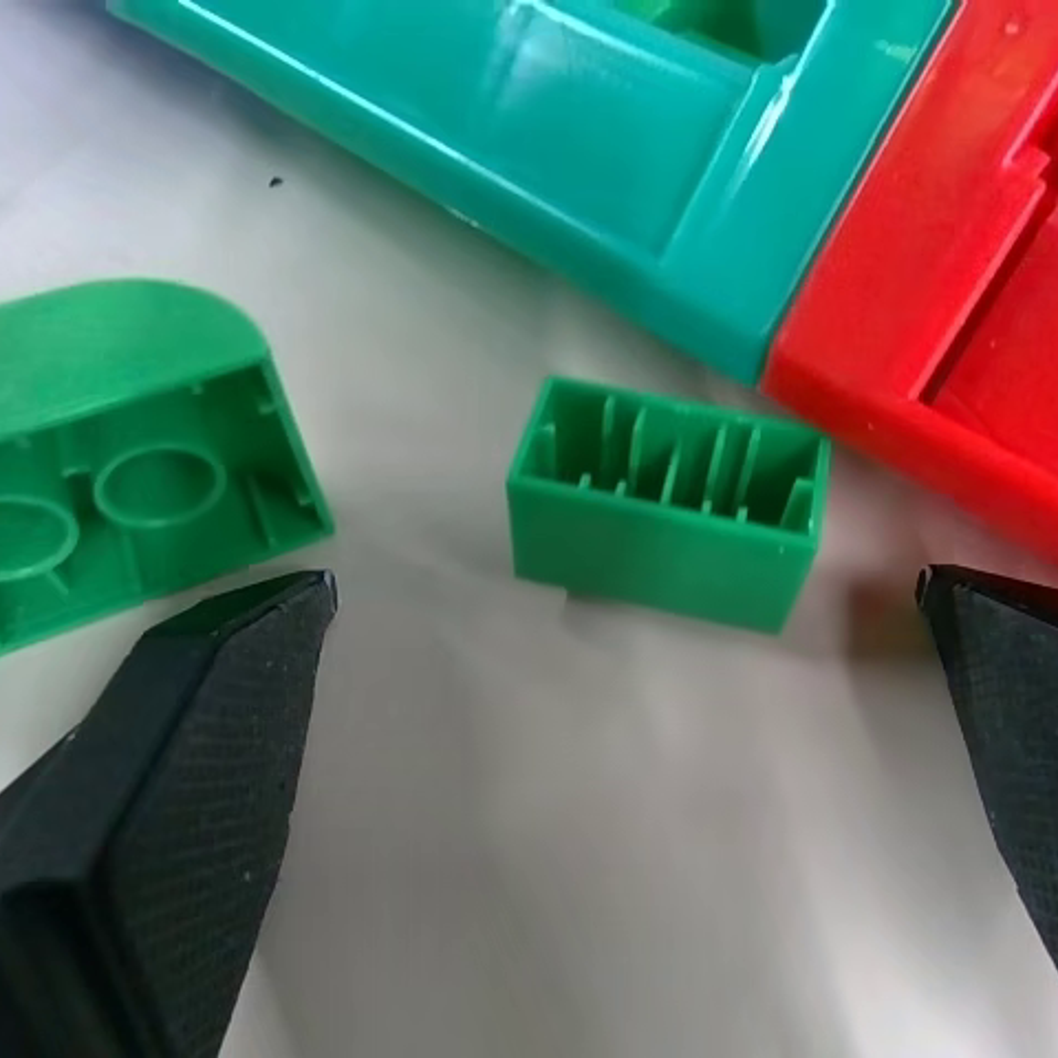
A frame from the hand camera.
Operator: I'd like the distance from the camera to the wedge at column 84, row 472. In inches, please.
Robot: 3.5 inches
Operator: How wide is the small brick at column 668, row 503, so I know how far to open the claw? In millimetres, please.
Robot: 31 millimetres
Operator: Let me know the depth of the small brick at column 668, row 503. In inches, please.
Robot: 3.6 inches
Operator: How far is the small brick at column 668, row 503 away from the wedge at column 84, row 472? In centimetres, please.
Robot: 6.0 centimetres
